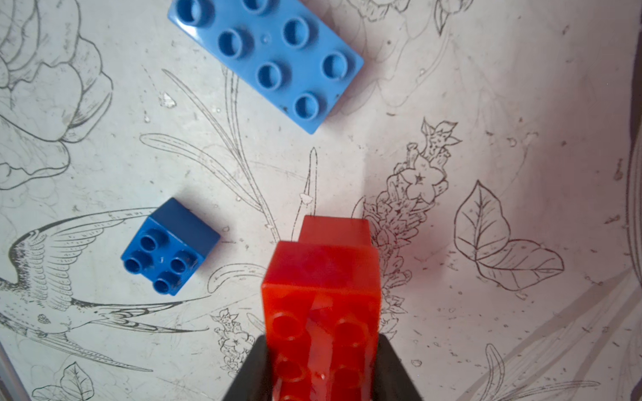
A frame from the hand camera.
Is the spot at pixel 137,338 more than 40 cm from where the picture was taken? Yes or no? No
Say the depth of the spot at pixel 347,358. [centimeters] About 8.2 cm
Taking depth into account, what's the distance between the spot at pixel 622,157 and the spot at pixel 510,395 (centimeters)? About 14.5 cm
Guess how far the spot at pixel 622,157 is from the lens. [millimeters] About 122 mm
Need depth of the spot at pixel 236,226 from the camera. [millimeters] About 152 mm
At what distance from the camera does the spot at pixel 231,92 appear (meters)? About 0.124 m
